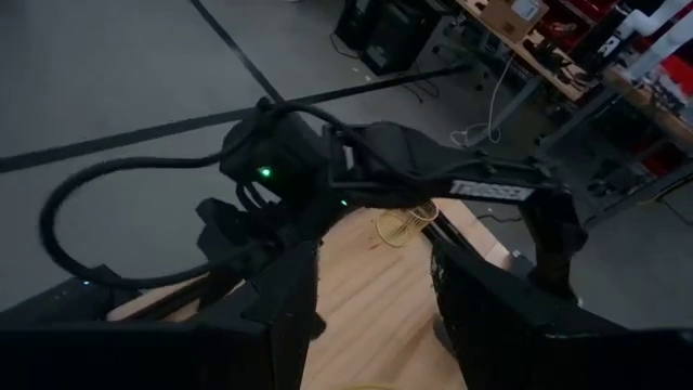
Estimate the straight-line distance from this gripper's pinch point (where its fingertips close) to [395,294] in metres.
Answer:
0.558

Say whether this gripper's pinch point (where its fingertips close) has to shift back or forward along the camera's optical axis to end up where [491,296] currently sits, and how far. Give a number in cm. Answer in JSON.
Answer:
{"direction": "back", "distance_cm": 3.8}

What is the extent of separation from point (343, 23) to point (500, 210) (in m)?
2.076

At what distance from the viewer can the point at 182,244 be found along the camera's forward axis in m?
1.399

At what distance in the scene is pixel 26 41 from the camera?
1696mm

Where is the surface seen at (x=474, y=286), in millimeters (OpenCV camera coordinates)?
(28, 20, 78)

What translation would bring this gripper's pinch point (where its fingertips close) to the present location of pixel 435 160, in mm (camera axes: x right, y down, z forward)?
(69, -53, 211)

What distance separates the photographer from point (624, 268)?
2.753 meters

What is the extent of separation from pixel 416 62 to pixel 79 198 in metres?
3.099

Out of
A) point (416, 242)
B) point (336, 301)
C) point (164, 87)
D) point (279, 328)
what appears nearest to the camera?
point (279, 328)

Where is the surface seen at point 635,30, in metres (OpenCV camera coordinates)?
(1.668, -0.975, 2.021)

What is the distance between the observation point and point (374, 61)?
306.2 centimetres

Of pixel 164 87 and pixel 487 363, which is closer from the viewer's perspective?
pixel 487 363

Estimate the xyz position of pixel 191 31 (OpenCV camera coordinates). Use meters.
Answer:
(-1.041, -1.098, 2.294)

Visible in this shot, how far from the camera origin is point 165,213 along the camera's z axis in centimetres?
144.4

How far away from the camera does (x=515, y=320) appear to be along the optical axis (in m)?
0.064

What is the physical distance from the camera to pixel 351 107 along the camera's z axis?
2.562m

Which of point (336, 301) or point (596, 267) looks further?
point (596, 267)

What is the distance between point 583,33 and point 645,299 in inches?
79.95

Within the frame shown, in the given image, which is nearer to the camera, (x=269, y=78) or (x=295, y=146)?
(x=295, y=146)

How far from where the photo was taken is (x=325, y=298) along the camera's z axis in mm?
576

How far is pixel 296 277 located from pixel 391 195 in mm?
230

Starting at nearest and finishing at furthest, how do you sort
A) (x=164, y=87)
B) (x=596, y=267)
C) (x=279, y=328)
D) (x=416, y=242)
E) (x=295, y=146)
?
(x=279, y=328), (x=295, y=146), (x=416, y=242), (x=164, y=87), (x=596, y=267)

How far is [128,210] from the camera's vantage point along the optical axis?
1388mm

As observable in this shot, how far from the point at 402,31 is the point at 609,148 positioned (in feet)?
6.783

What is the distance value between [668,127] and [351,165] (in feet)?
7.804

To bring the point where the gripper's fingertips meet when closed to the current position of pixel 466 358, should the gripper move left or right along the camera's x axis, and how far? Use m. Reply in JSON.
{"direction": "right", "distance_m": 0.018}
